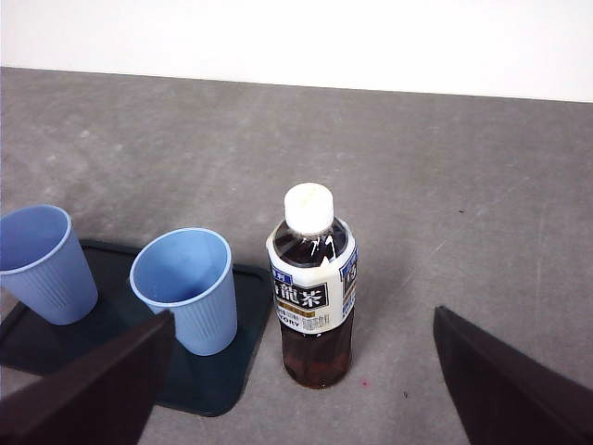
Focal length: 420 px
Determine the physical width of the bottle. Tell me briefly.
2.3 inches or so.
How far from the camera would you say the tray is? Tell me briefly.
15.0 inches or so.
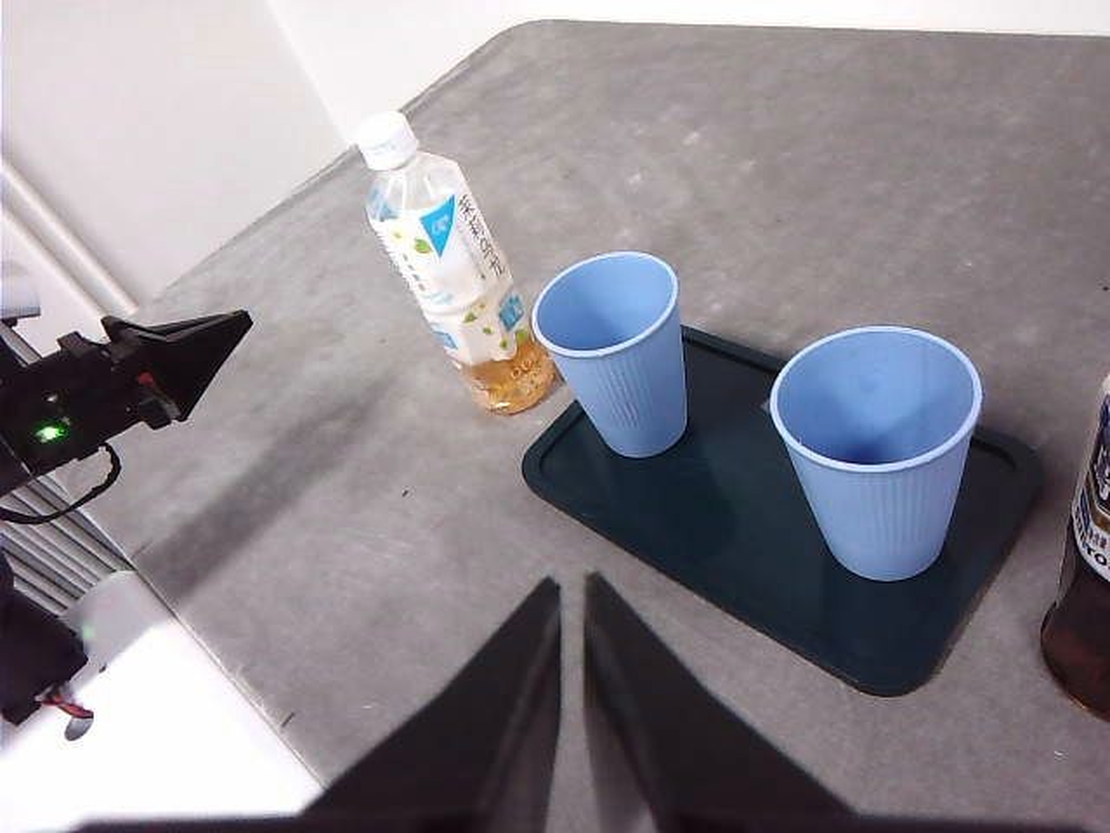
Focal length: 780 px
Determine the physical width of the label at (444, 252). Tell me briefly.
2.3 inches or so.
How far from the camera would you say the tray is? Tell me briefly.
17.3 inches or so.
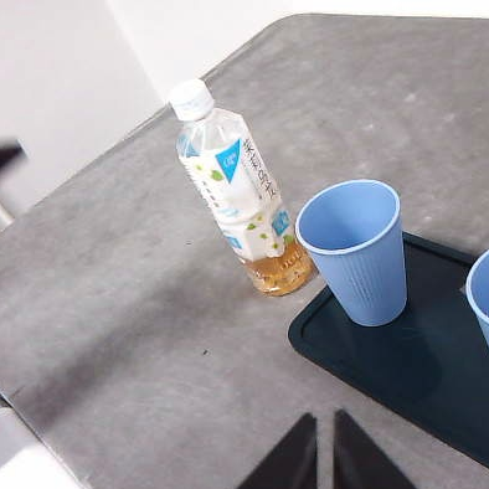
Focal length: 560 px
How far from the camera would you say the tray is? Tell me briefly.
17.3 inches or so.
